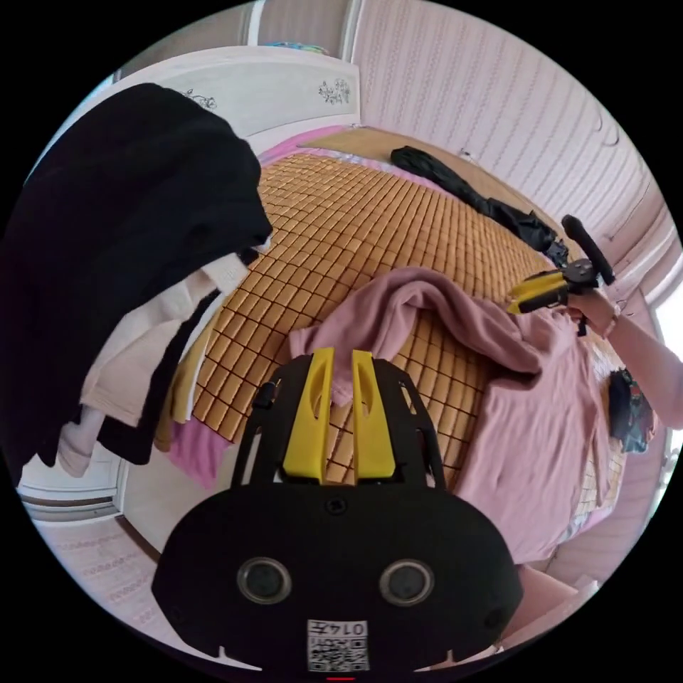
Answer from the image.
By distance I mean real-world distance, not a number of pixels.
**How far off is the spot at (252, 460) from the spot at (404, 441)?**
0.057 meters

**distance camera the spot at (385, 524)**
0.041 meters

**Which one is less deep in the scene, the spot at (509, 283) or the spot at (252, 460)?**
The spot at (252, 460)

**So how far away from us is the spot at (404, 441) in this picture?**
0.069 meters

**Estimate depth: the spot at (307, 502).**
0.046 meters

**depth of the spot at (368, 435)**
0.072 meters

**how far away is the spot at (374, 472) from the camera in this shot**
0.060 meters

